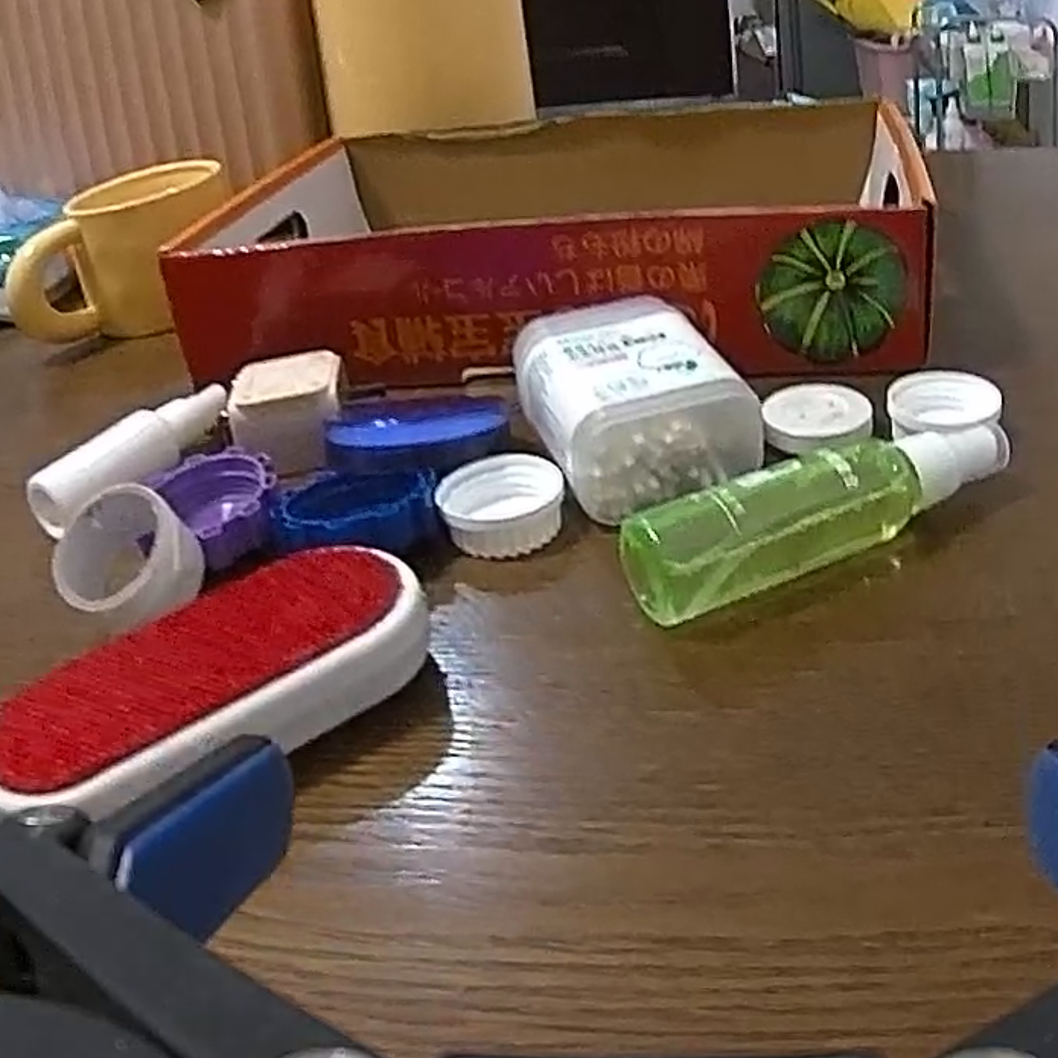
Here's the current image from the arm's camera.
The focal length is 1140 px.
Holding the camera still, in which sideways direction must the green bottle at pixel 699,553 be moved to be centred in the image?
Left.
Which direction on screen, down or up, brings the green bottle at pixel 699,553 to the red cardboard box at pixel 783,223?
Up.
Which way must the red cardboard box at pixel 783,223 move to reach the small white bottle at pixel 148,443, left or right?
Left.
